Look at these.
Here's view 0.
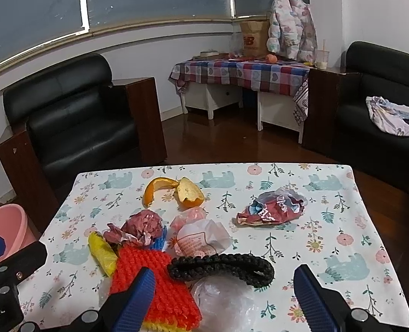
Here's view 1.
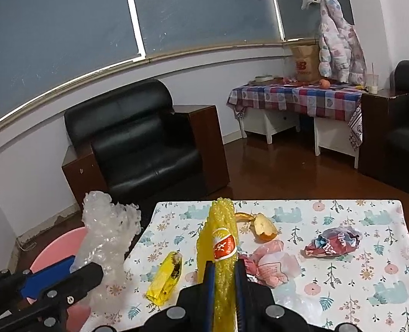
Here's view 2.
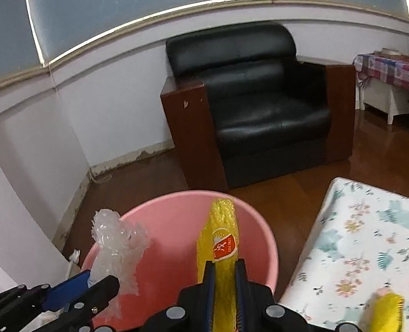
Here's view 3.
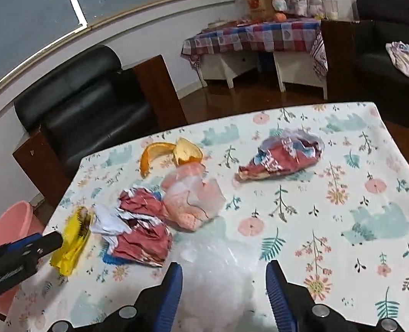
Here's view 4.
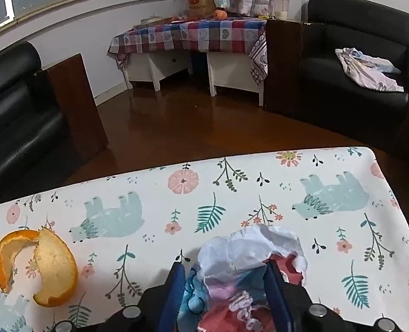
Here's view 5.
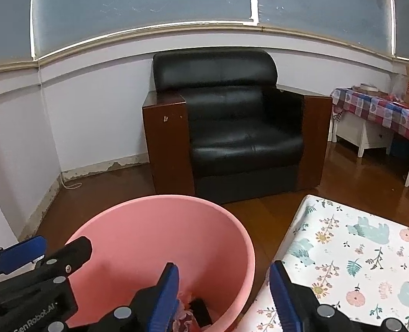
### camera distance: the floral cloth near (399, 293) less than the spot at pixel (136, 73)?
yep

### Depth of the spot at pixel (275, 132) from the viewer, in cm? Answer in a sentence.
Its depth is about 113.2cm.

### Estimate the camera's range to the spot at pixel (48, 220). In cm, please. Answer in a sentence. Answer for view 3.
I'd estimate 132.5cm.

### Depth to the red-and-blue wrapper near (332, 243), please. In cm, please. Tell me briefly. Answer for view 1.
29.1cm or so.

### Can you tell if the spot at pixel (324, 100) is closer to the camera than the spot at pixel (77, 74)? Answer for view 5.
yep

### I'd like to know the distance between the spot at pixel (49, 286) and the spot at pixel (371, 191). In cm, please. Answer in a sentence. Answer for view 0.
They're about 135.5cm apart.

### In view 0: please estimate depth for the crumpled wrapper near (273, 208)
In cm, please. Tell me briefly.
Around 27.6cm.

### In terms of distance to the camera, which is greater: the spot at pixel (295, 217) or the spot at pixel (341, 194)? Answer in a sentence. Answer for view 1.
I'd go with the spot at pixel (341, 194).

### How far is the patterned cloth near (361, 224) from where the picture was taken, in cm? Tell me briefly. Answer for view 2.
22.9cm, roughly.

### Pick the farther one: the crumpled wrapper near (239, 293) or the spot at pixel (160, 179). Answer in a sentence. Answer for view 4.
The farther one is the spot at pixel (160, 179).

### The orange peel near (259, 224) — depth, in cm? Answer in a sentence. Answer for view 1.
That's 39.0cm.

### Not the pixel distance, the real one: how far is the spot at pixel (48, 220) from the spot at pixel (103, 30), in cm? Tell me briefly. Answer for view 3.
Just about 142.9cm.

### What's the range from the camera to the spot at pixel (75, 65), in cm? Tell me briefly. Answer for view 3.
136.9cm from the camera.

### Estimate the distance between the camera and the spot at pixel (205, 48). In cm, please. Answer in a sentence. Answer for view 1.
I'd estimate 191.6cm.

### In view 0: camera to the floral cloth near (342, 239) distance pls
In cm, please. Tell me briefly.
Around 24.4cm.

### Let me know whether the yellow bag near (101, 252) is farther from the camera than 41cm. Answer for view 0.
nope

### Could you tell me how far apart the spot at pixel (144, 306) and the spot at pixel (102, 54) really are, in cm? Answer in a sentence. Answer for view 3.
The distance is about 177.1cm.

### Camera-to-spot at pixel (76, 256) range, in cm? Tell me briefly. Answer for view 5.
Roughly 13.3cm from the viewpoint.

